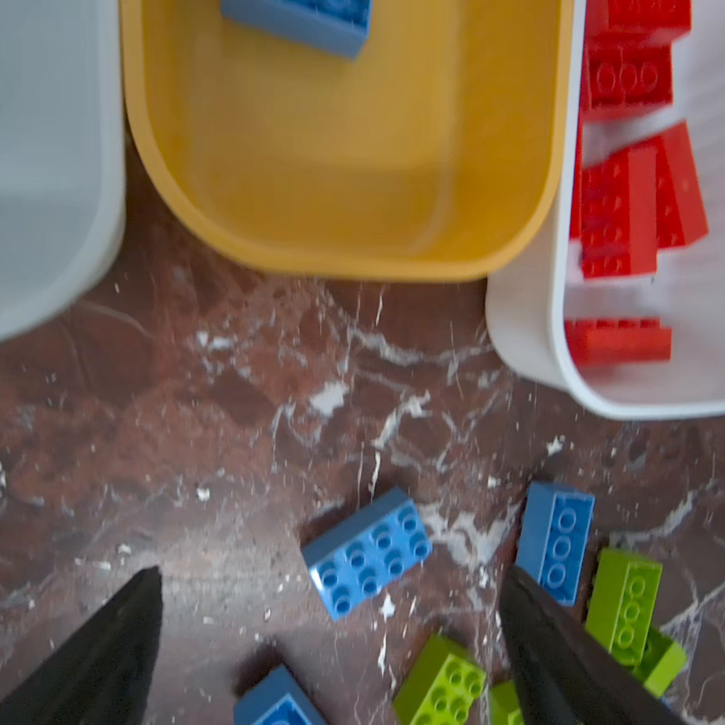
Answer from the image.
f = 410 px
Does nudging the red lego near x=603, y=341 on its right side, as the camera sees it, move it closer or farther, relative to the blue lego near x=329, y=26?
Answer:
Closer.
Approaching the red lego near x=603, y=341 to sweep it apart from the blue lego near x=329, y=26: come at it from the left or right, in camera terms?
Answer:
Left.
